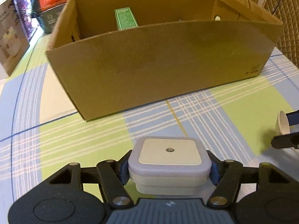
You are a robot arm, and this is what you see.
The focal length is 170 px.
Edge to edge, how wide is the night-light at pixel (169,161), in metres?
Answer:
~0.056 m
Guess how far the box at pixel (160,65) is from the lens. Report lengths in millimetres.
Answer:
~189 mm
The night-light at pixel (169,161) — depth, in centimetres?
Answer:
~11.1 cm
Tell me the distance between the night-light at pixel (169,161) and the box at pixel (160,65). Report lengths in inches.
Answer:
~4.7 in
